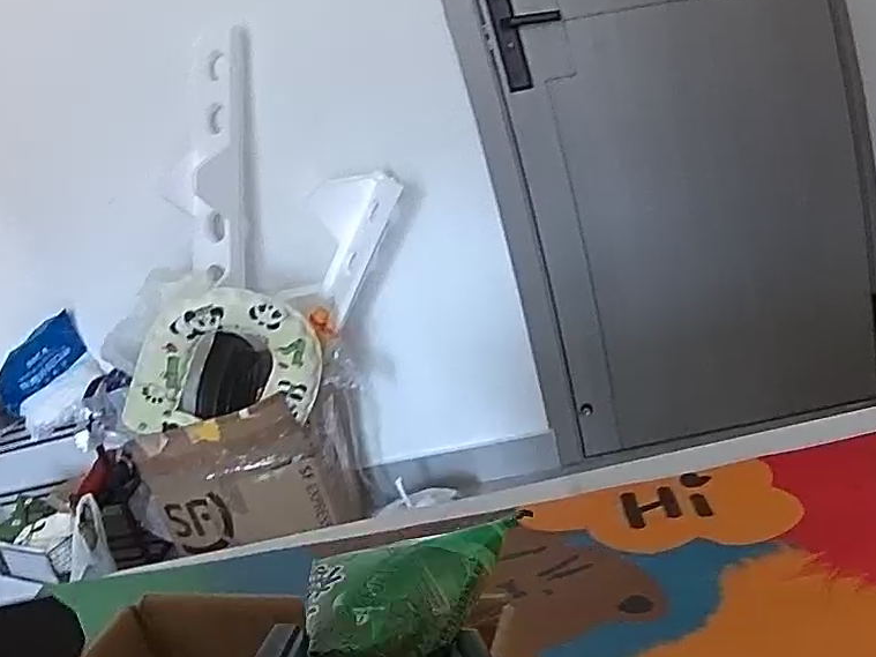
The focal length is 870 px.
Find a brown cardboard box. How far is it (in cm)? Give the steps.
Position in the image: (255, 473)
Opposite edges: (151, 493), (352, 451)
Size in the image = √((352 - 151)² + (493 - 451)²) = 205 px
Physical size ≈ 44.8 cm
Distance from the camera = focal length · physical size / size in the image = 870 · 44.8 / 205 = 190.1 cm
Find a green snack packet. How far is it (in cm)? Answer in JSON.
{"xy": [383, 614], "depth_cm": 13.1}
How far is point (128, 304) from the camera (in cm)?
197.8
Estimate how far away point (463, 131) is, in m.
1.734
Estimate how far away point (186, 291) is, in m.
1.638
